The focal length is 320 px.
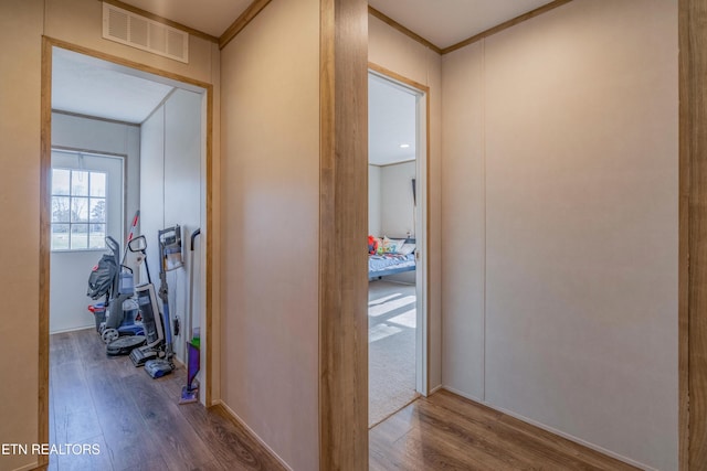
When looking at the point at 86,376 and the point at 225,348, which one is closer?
the point at 225,348

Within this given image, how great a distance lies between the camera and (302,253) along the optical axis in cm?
165

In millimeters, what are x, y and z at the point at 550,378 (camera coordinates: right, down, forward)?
(1273, 927, 2096)

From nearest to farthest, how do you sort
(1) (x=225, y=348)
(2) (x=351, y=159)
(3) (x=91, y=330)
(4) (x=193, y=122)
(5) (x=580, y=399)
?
1. (2) (x=351, y=159)
2. (5) (x=580, y=399)
3. (1) (x=225, y=348)
4. (4) (x=193, y=122)
5. (3) (x=91, y=330)

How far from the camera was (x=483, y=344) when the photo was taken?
7.95 feet

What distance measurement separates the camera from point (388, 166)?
794 centimetres

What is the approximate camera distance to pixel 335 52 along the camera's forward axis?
1441mm

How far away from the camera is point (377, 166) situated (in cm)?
801

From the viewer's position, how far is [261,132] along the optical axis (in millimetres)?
1966

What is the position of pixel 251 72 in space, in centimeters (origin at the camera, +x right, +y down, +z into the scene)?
(-65, -104, 205)

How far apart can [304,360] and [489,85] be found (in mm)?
2248

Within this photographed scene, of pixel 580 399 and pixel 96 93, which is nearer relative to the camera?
pixel 580 399

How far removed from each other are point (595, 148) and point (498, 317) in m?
1.24

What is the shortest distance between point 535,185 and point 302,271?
1.64 metres

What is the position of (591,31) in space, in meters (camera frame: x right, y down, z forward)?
(1.40, -1.20, 1.91)

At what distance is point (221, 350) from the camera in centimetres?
244

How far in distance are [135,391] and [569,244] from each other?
3.42m

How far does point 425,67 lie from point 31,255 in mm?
2828

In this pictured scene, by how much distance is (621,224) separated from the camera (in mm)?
1833

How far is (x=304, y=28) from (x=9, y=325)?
7.16 feet

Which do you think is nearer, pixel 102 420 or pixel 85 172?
pixel 102 420

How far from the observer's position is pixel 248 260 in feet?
6.92

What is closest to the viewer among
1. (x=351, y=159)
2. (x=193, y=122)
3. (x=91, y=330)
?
(x=351, y=159)
